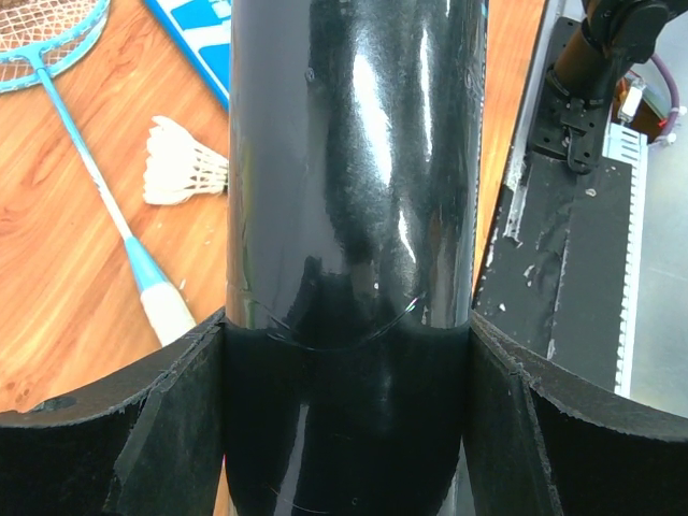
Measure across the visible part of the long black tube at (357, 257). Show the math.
True span ≈ 5.7 cm
Endpoints: (229, 254), (471, 260)
Span in pixels = √((471 − 229)² + (260 − 254)²) = 242 px
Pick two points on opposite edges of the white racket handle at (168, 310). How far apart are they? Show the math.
True span ≈ 2.4 cm
Endpoints: (149, 320), (184, 303)
Span in pixels = √((184 − 149)² + (320 − 303)²) = 39 px
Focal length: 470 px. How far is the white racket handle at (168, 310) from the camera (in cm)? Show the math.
Depth = focal length × true span ÷ span in pixels = 470 × 2.4 ÷ 39 = 28.9 cm
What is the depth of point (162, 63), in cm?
43.0
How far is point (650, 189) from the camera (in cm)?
44.0
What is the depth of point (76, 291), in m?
0.332
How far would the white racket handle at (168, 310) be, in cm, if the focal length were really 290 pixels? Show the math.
Depth = focal length × true span ÷ span in pixels = 290 × 2.4 ÷ 39 = 17.8 cm
